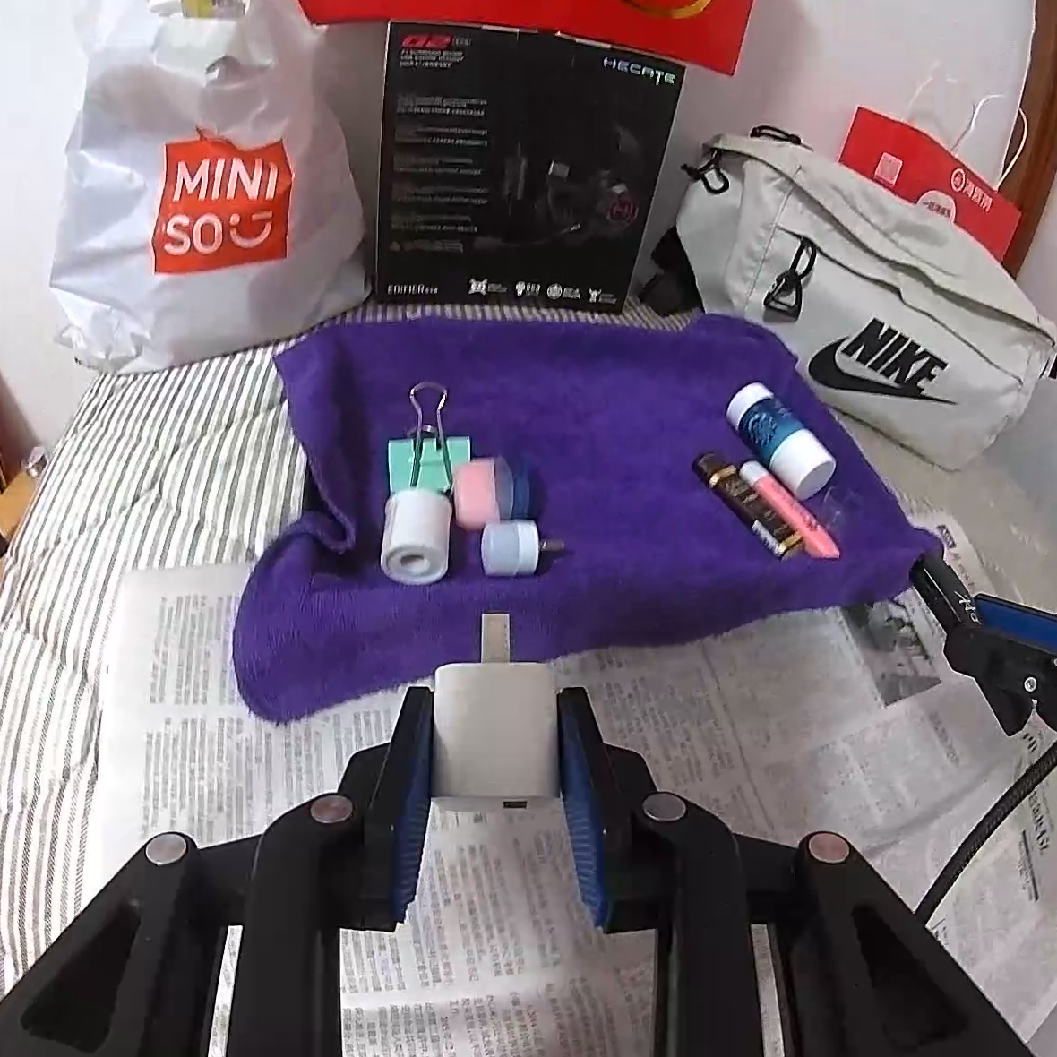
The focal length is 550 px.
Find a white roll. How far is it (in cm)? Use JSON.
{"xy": [416, 538], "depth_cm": 22.2}
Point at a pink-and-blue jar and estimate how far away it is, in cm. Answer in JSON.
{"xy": [494, 491], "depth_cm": 25.2}
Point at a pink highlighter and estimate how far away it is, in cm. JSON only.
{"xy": [790, 511], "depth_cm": 28.2}
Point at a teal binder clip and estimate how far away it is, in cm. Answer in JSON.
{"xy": [418, 458], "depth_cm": 26.5}
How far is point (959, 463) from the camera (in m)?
0.37
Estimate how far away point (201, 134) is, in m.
0.20
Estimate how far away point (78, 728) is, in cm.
18.0
